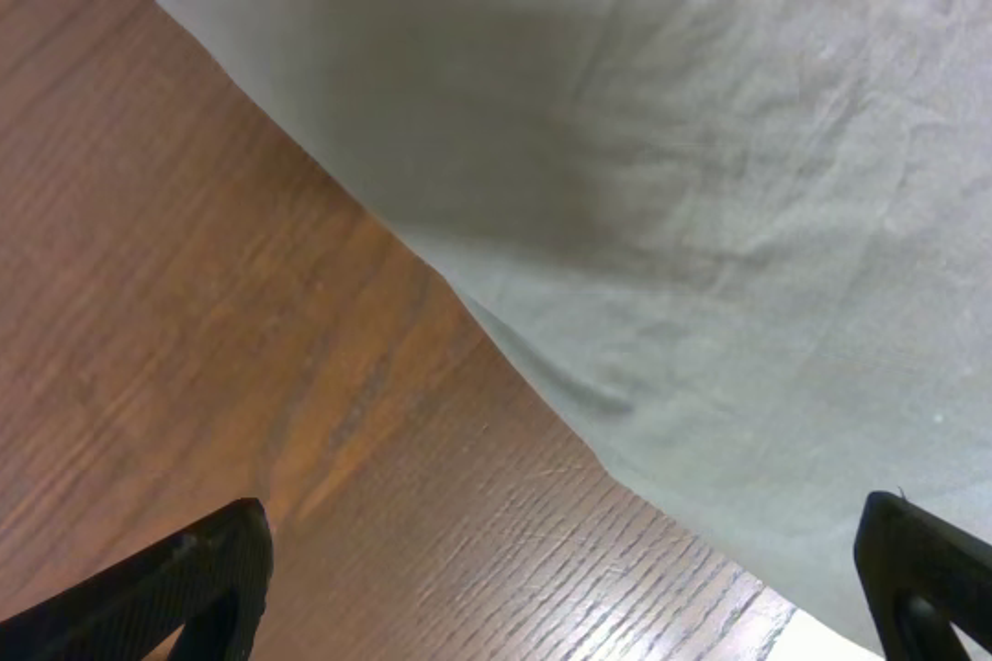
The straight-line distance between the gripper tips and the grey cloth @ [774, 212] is 0.13 metres.
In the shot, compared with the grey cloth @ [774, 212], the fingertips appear lower.
